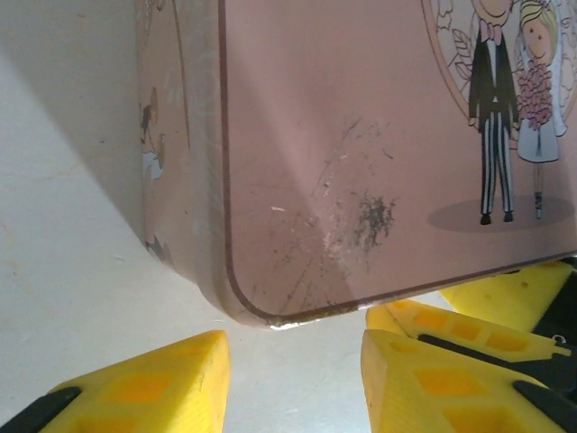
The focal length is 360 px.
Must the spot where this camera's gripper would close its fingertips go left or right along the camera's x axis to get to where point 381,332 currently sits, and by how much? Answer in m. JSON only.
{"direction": "right", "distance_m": 0.021}

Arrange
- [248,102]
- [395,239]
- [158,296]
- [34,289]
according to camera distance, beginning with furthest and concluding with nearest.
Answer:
1. [158,296]
2. [34,289]
3. [395,239]
4. [248,102]

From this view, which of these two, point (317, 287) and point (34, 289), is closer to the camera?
point (317, 287)

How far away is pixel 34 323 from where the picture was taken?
0.405 feet

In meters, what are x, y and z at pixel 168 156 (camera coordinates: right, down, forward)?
(-0.035, -0.017, 0.104)

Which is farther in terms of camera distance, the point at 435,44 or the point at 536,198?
the point at 536,198

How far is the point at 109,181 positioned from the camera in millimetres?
135

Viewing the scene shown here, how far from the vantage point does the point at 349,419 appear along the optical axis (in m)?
0.205

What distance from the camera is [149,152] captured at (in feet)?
0.416

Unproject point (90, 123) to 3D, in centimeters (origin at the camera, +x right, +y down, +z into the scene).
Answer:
(-7.4, -3.5, 13.1)

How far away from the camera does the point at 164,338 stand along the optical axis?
5.82 inches

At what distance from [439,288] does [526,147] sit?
0.237ft

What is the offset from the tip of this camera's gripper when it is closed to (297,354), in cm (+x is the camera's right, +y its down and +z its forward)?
(0.3, 3.7, 9.1)

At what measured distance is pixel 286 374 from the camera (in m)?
0.181

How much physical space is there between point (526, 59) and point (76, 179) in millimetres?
178

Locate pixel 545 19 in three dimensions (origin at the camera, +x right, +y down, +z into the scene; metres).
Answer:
(0.106, -0.081, 0.144)

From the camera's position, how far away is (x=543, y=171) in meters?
0.145

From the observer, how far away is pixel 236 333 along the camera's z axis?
16.6 cm

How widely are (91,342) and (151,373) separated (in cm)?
8.1

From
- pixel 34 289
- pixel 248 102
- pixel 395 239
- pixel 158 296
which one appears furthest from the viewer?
pixel 158 296

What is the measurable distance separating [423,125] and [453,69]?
0.082 ft

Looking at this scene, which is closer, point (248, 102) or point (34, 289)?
point (248, 102)

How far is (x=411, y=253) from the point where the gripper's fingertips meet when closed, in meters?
0.043

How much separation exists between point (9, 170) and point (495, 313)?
212 millimetres

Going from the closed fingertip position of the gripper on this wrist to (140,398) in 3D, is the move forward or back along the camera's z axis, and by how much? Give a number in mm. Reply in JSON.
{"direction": "back", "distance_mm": 31}

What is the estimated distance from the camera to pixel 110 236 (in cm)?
13.6

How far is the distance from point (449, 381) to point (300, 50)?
0.077 metres
